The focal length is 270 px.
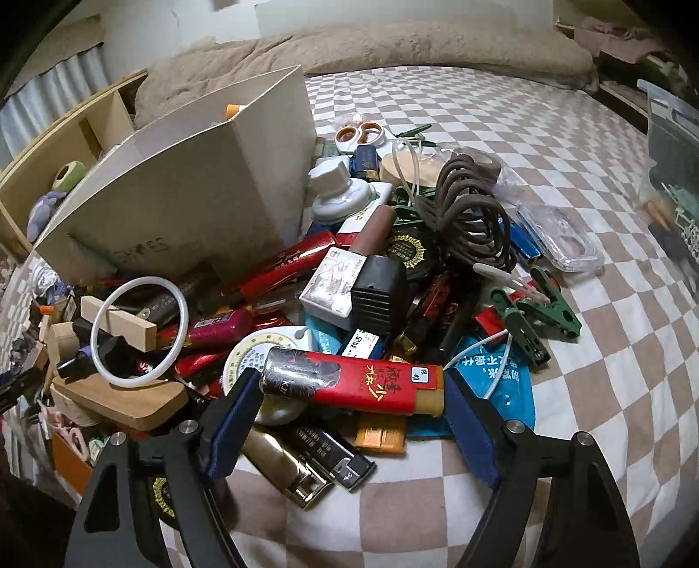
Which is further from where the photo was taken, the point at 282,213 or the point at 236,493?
the point at 282,213

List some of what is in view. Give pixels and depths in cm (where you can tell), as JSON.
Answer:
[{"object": "white cardboard box", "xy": [197, 206], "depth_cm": 14.1}, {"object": "gold cap", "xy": [430, 402], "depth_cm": 10.2}, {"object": "blue packet", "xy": [518, 394], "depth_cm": 10.8}, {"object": "coiled dark cable", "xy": [468, 219]}, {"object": "black plug", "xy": [378, 297], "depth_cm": 12.4}]

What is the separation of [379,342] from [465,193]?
91 millimetres

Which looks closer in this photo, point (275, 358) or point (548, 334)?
point (275, 358)

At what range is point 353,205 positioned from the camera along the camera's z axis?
0.629 feet

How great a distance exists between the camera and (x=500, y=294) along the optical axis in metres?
0.13

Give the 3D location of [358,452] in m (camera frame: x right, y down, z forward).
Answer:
(0.003, 0.072, 0.114)

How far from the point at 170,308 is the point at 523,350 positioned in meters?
0.22

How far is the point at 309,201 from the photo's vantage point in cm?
24.1

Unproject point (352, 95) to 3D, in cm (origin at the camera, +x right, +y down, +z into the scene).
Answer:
(0.1, -44.2, 45.9)

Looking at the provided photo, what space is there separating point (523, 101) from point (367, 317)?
68.7 centimetres

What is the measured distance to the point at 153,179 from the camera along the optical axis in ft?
0.39

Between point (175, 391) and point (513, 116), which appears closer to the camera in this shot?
point (175, 391)

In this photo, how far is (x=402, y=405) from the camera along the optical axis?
4.02 inches

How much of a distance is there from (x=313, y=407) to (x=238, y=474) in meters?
0.06

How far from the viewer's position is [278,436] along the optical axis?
0.402 feet

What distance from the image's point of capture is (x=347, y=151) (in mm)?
274

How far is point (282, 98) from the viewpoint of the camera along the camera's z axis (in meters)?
0.17
